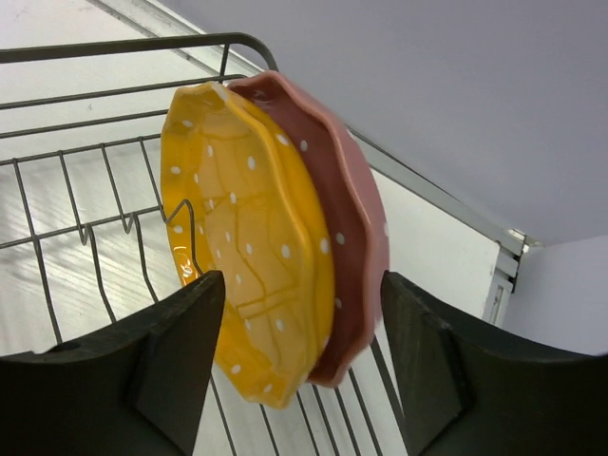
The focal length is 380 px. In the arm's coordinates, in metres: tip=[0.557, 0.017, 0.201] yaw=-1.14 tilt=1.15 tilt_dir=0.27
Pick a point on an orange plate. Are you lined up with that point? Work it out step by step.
Orange plate: pixel (242, 237)
Going straight down, the gripper lands at: (291, 282)
Error right in the picture ~ -0.015 m
Error up in the picture ~ 0.028 m
Picture right, in the arm's axes = (cos(yaw), sin(yaw)) = (cos(-1.14), sin(-1.14)) = (0.418, -0.909)
Picture up, in the arm's axes = (-sin(yaw), cos(yaw)) = (0.909, 0.418)
Move = error right * picture right + error up * picture up = -0.015 * (0.418, -0.909) + 0.028 * (0.909, 0.418) = (0.019, 0.025) m
Target = tip + move = (0.557, 0.017) + (0.019, 0.025) = (0.576, 0.042) m
Distance to move = sqrt(0.019**2 + 0.025**2) = 0.031 m
Lined up (within 0.02 m)? 0.031 >= 0.02, so no
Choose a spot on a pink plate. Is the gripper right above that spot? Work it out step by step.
Pink plate: pixel (350, 208)
Going straight down, the gripper lands at: (291, 282)
Error right in the picture ~ 0.025 m
Error up in the picture ~ 0.033 m
Picture right, in the arm's axes = (cos(yaw), sin(yaw)) = (cos(-1.14), sin(-1.14)) = (0.418, -0.909)
Picture up, in the arm's axes = (-sin(yaw), cos(yaw)) = (0.909, 0.418)
Move = error right * picture right + error up * picture up = 0.025 * (0.418, -0.909) + 0.033 * (0.909, 0.418) = (0.040, -0.009) m
Target = tip + move = (0.557, 0.017) + (0.040, -0.009) = (0.597, 0.008) m
Distance to move = sqrt(0.040**2 + (-0.009)**2) = 0.041 m
Lined up (within 0.02 m)? 0.041 >= 0.02, so no
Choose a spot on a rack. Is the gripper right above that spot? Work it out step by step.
Rack: pixel (96, 94)
Going straight down, the gripper lands at: (291, 282)
Error right in the picture ~ -0.122 m
Error up in the picture ~ 0.167 m
Picture right, in the arm's axes = (cos(yaw), sin(yaw)) = (cos(-1.14), sin(-1.14)) = (0.418, -0.909)
Picture up, in the arm's axes = (-sin(yaw), cos(yaw)) = (0.909, 0.418)
Move = error right * picture right + error up * picture up = -0.122 * (0.418, -0.909) + 0.167 * (0.909, 0.418) = (0.101, 0.181) m
Target = tip + move = (0.557, 0.017) + (0.101, 0.181) = (0.658, 0.198) m
Distance to move = sqrt(0.101**2 + 0.181**2) = 0.207 m
Lined up (within 0.02 m)? 0.207 >= 0.02, so no
